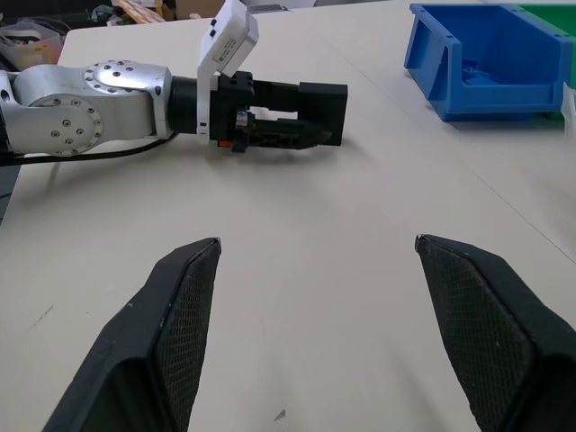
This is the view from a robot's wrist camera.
1. 40 cm — is the surface at (508, 237) closer than that to the camera?
yes
2. Which one's nearer, the surface at (354, 306) or the surface at (220, 175)?
surface at (354, 306)
3. Quick sanity check: the surface at (337, 341) more than 40 cm out from the camera?
no
4. Camera distance of the surface at (193, 397)? (Unit: centimetres) Digits only.
7.7
5. What depth does the camera see the surface at (482, 338) at? (Unit: centimetres) Digits only.
7.1
6. Give the 3D distance separating the surface at (508, 237) and the surface at (337, 341). (Unit: centimetres) Digits only.
16.8
7. What distance is the surface at (165, 130) from the camera at? (Unit: centimetres) Digits only.
31.9
